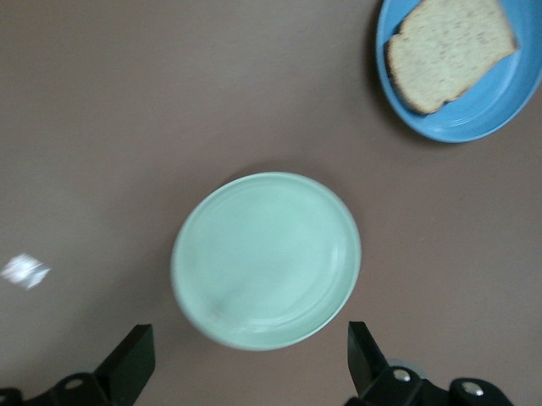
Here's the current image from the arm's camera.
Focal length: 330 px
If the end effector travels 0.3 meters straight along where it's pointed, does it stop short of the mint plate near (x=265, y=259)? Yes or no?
No
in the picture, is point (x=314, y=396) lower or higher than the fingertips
Lower
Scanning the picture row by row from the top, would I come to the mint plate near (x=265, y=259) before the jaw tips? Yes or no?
Yes
